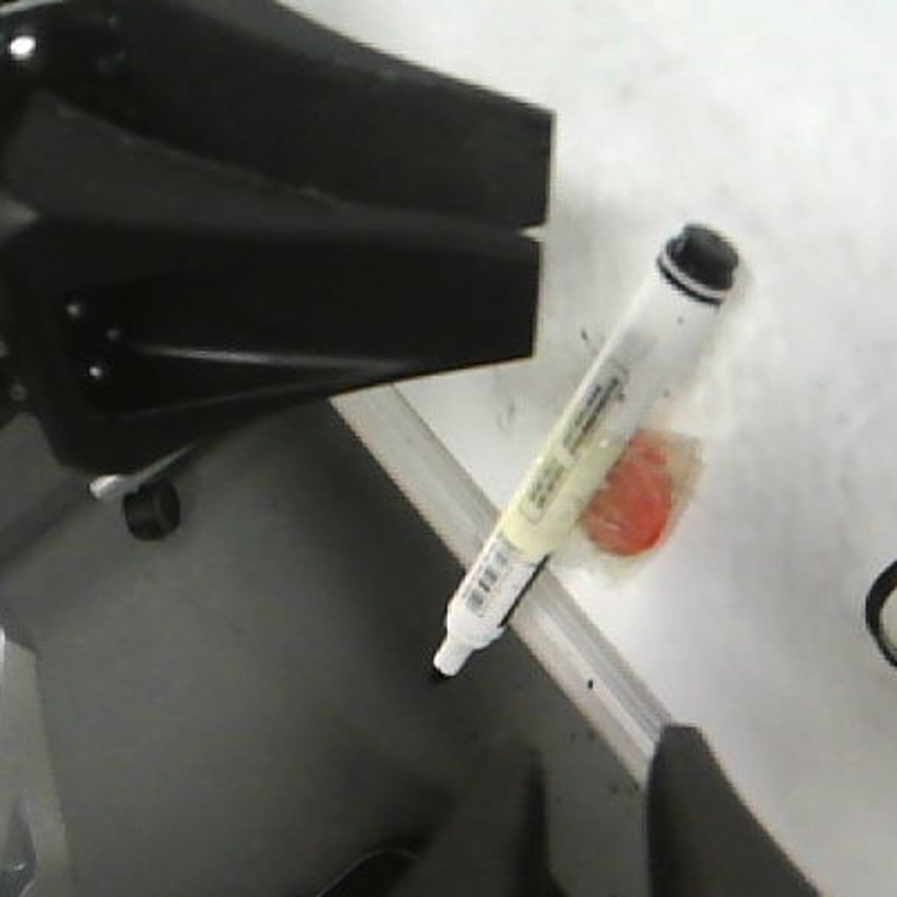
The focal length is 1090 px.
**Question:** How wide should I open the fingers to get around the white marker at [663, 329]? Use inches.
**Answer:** 0.6 inches

